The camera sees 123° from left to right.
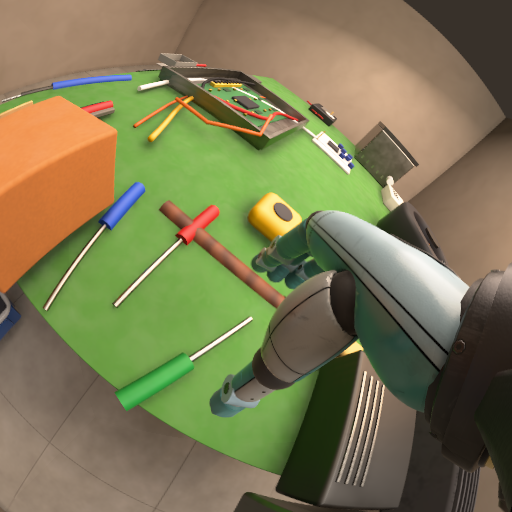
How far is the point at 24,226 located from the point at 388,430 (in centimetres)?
58.7

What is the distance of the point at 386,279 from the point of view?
0.068 meters

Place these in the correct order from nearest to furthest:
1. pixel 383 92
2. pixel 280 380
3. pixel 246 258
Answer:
pixel 280 380 → pixel 246 258 → pixel 383 92

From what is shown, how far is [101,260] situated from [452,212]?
258.7 cm

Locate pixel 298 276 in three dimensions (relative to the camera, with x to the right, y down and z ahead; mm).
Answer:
(42, 20, 235)

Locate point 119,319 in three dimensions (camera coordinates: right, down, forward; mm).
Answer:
(-181, 84, 273)

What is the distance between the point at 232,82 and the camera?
902 mm

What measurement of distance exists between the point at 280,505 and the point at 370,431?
175mm

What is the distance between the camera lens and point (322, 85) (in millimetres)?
2257

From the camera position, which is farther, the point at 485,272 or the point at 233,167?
the point at 485,272

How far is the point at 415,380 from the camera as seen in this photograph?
4.9cm

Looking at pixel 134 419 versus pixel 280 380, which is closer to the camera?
pixel 280 380

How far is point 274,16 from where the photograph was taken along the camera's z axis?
6.049ft

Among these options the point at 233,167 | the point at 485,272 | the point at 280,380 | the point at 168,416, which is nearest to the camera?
the point at 280,380

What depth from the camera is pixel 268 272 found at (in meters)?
0.243

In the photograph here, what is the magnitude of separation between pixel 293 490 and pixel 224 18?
154.31 inches

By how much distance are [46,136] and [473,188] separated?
9.144ft

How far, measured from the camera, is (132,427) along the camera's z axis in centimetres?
69.6

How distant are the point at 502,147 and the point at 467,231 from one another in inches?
47.92

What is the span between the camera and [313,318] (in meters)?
0.086

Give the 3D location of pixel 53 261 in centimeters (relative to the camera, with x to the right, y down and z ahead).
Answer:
(-28.3, 0.8, 25.0)

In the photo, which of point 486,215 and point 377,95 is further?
point 377,95

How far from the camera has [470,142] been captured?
1.812 m
